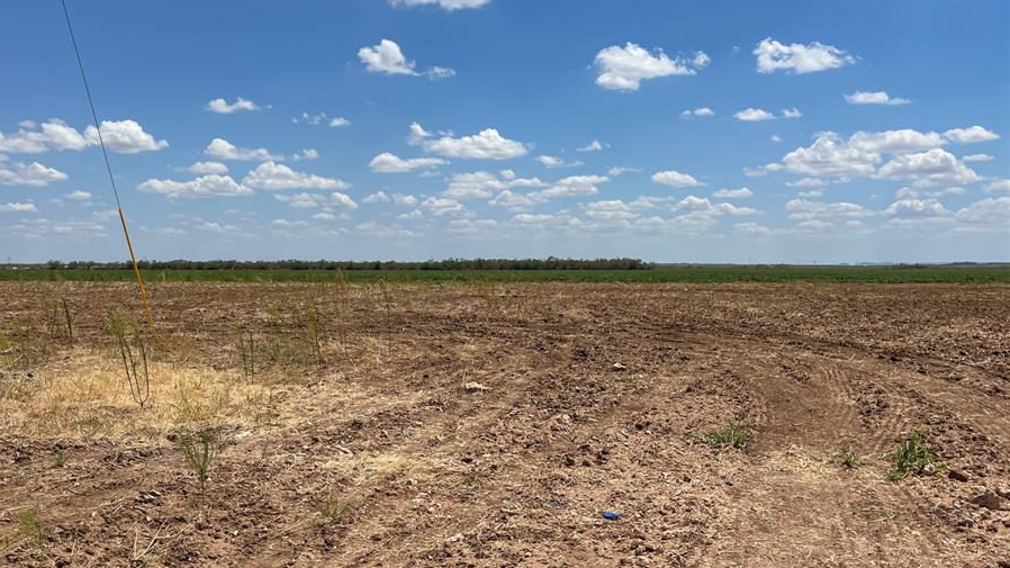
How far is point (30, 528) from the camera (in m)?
4.121
